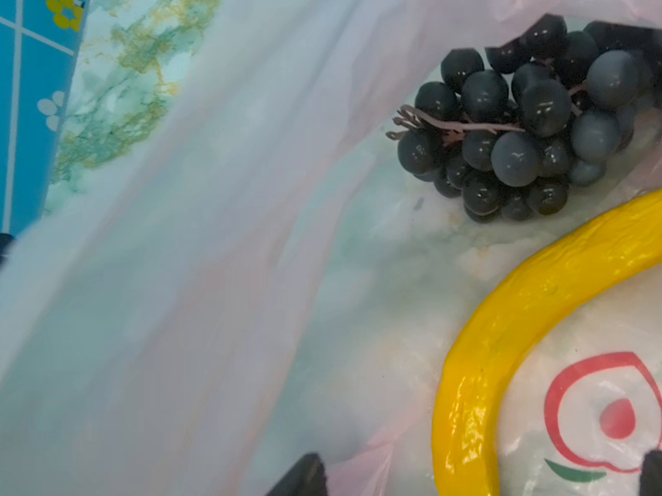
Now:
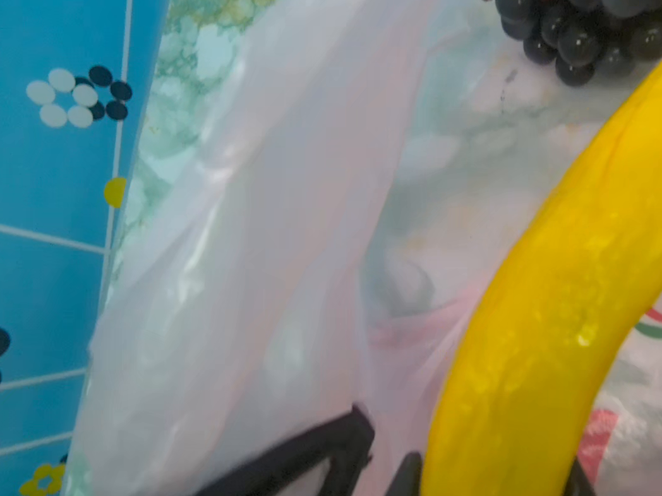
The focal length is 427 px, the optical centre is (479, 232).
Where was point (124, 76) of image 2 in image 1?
[6, 227]
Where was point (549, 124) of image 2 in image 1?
[460, 249]
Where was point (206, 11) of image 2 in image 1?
[99, 157]
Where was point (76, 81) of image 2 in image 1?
out of view
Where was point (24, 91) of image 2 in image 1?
out of view
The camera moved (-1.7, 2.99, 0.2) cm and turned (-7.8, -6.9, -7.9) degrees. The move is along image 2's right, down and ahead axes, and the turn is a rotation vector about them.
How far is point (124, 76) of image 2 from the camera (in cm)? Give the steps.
Match in image 1: (6, 227)
Lens distortion: small, but non-square pixels can throw off triangulation
Depth by eye ≈ 40.4 cm
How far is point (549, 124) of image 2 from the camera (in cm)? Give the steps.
Match in image 1: (460, 249)
Lens distortion: small, but non-square pixels can throw off triangulation
Depth by eye ≈ 21.1 cm
